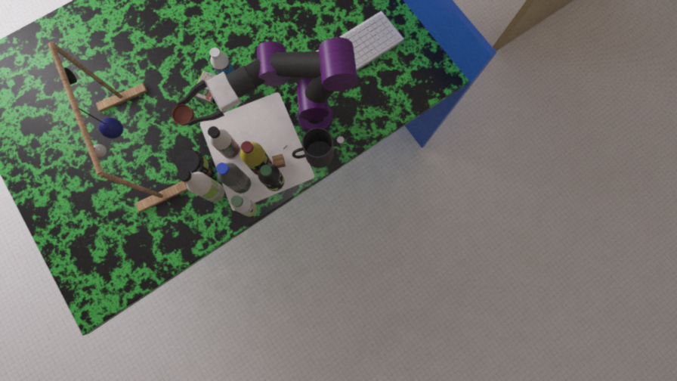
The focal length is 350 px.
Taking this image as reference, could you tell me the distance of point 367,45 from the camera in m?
1.166

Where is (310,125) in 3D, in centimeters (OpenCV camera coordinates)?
(-8.8, -20.3, 109.1)

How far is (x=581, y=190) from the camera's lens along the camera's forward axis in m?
1.792

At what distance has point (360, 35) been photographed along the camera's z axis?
117.3 cm

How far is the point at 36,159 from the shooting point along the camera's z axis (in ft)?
3.609

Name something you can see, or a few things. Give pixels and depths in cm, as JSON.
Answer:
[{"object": "bottle", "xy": [221, 61], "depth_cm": 106.0}, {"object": "mug", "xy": [316, 147], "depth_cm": 110.8}]

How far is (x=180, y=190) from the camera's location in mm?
1072

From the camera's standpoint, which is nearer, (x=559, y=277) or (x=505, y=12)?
(x=559, y=277)

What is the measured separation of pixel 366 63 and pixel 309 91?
0.327 metres

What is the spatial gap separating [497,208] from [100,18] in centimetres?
184.0

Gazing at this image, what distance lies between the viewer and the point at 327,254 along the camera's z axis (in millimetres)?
1721

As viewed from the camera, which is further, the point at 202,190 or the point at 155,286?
the point at 155,286

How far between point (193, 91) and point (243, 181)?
11.46 inches

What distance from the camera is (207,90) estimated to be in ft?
3.659

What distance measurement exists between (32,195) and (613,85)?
2.637 meters

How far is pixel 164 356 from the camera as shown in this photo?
162.5cm

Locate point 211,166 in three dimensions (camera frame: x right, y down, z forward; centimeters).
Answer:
(-39.2, -7.4, 108.7)

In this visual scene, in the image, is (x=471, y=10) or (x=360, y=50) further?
(x=471, y=10)
